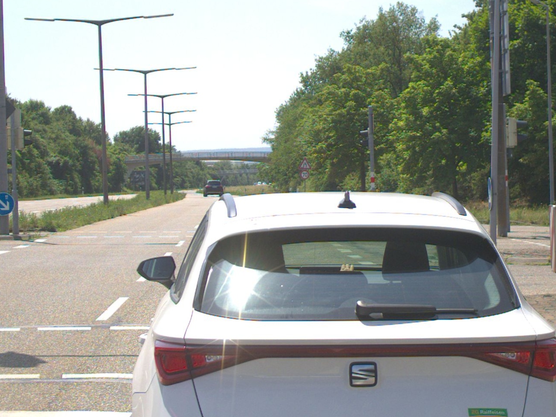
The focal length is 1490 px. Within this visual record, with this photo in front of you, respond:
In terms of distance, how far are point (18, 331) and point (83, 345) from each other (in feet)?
4.34

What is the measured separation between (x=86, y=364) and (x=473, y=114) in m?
51.0

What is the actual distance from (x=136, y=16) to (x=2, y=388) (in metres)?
58.7

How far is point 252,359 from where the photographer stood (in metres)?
4.99

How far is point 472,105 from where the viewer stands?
212ft

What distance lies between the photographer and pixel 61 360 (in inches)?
492

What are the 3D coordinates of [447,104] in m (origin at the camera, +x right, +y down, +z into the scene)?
(7.35, -4.48, 64.63)

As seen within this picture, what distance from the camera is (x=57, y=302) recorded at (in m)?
18.1

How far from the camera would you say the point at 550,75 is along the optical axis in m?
60.0

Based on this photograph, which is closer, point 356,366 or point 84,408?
point 356,366

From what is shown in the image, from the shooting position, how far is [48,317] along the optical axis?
1633 centimetres

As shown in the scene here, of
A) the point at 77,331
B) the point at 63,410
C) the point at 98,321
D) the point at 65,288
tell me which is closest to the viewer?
the point at 63,410

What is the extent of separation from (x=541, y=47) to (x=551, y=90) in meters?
2.76

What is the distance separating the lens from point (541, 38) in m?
59.4

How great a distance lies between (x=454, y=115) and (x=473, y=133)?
178 cm

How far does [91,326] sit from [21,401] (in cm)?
512

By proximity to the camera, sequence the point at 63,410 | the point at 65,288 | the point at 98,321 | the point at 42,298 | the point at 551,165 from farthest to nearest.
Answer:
1. the point at 551,165
2. the point at 65,288
3. the point at 42,298
4. the point at 98,321
5. the point at 63,410

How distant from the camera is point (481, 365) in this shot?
5071mm

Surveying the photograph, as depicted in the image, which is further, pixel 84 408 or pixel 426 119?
pixel 426 119

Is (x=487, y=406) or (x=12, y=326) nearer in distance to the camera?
(x=487, y=406)

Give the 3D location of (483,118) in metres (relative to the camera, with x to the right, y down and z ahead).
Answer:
(8.61, -3.72, 62.42)

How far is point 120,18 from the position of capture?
68454mm

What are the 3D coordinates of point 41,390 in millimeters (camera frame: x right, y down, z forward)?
(-1702, 1301, 10741)
